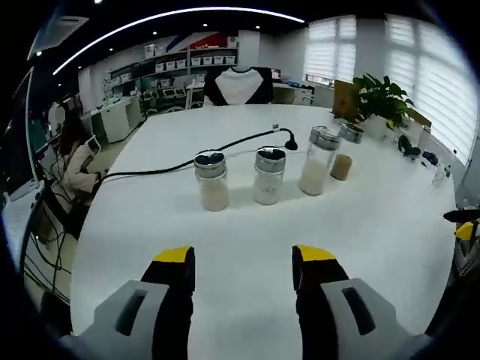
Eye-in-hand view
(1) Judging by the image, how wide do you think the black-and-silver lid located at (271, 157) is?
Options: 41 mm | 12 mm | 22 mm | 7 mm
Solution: 41 mm
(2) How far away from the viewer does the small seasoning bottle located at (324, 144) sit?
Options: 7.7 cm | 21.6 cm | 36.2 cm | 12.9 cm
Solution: 21.6 cm
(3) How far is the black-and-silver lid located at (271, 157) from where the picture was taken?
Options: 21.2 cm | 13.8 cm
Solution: 21.2 cm
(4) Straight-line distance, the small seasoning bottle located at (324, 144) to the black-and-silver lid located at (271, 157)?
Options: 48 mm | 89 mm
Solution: 89 mm
